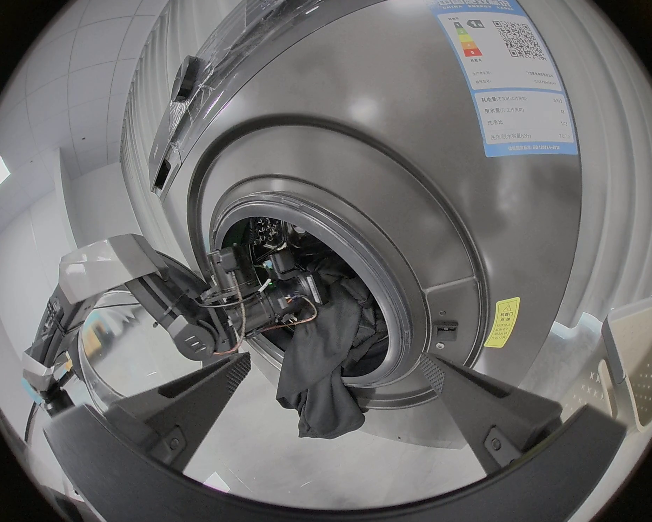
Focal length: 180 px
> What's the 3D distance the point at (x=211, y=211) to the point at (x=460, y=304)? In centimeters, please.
30.9 centimeters
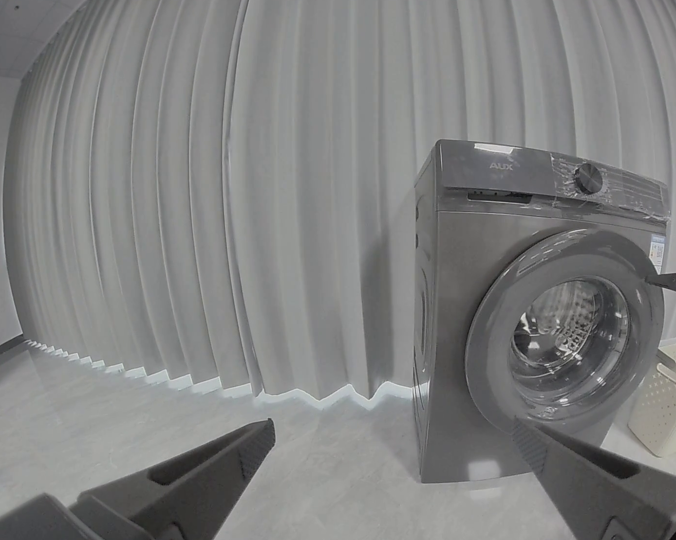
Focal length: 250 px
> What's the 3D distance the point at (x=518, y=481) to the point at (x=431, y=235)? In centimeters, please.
73.6 centimeters
